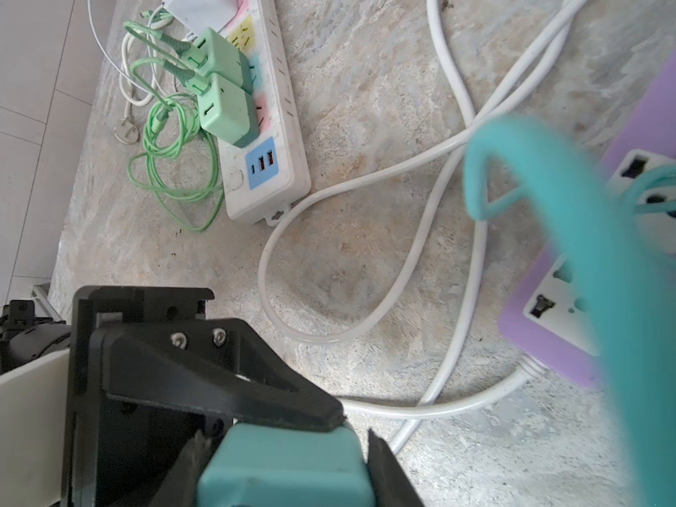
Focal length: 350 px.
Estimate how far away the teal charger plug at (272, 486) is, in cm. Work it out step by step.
True size ≈ 3.7 cm
Opposite edges: (197, 486), (370, 486)
Apparent size = 370 − 197 = 173 px
Distance = focal length × true size ÷ apparent size = 350 × 3.7 ÷ 173 = 7.5 cm
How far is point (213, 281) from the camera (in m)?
0.372
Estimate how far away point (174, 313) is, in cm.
16.3
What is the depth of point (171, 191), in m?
0.426
